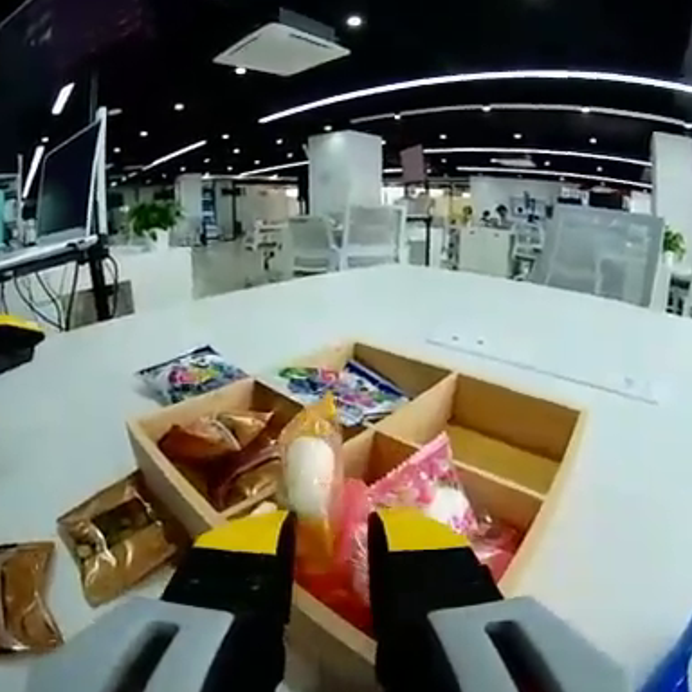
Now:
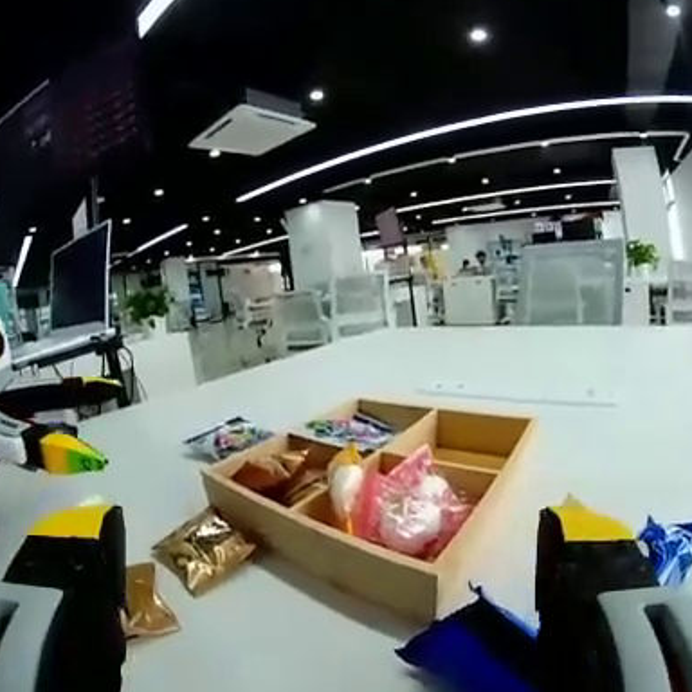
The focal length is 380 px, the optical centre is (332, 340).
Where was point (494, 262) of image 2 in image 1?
[515, 218]
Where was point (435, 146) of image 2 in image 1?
[471, 92]
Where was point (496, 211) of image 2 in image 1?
[525, 168]
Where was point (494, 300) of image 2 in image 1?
[510, 255]
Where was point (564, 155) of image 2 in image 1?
[603, 126]
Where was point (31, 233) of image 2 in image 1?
[43, 143]
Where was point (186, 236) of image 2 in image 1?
[204, 153]
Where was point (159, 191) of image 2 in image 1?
[179, 106]
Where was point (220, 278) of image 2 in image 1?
[235, 198]
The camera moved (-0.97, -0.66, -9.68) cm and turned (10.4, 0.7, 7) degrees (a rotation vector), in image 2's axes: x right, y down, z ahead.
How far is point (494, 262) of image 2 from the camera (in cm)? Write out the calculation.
Match in image 1: (515, 218)
Lens distortion: too large to triangulate
Depth ≈ 524.2 cm
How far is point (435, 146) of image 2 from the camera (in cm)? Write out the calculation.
Match in image 1: (471, 92)
Lens distortion: too large to triangulate
Depth ≈ 458.6 cm
